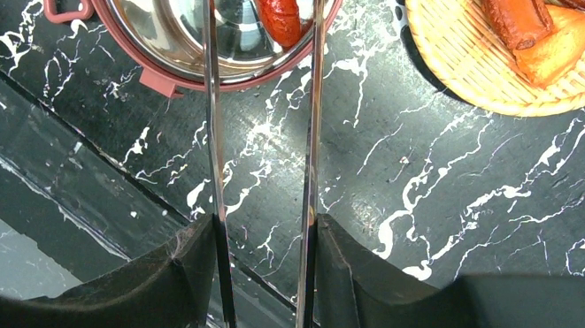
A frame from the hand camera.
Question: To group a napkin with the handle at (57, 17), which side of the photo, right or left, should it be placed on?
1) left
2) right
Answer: 1

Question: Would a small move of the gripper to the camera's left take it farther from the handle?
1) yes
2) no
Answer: 2

